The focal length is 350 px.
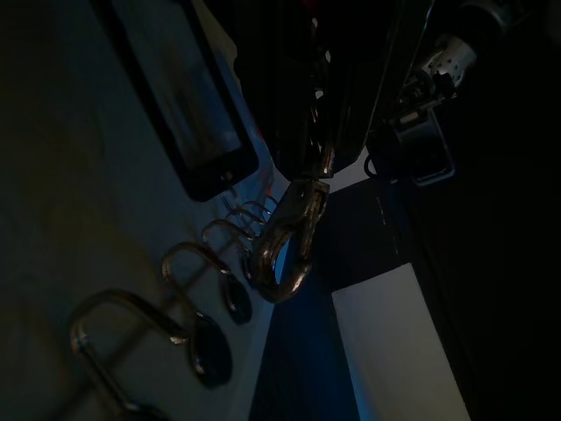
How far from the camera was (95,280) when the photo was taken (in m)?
0.09

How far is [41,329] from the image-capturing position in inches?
2.64

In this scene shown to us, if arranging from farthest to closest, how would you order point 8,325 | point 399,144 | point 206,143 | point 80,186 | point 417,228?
point 417,228 → point 399,144 → point 206,143 → point 80,186 → point 8,325

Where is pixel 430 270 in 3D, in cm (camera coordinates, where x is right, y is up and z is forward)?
(37.4, -13.5, 86.1)

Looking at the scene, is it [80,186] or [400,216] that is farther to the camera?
[400,216]

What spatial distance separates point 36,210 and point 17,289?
1.9cm

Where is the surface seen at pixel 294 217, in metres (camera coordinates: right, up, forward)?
(0.004, 0.000, 0.096)

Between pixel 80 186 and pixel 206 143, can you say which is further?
pixel 206 143

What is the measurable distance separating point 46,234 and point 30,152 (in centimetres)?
2.1

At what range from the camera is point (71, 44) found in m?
0.11

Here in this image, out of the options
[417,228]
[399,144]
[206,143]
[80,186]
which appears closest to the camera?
[80,186]

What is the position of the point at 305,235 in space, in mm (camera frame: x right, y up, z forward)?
(7, -5, 95)

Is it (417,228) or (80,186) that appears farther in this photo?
(417,228)

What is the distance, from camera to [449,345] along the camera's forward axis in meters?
0.88

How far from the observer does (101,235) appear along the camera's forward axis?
9.3cm

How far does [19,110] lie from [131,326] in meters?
0.06

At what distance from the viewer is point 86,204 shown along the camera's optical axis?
9.2 cm

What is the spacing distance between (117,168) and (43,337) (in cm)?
6.0

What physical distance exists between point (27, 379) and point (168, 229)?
0.07 m

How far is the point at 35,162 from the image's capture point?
81mm

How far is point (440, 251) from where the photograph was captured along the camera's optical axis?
0.85 m

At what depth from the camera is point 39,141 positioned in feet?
0.28

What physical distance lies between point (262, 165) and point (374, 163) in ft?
0.43
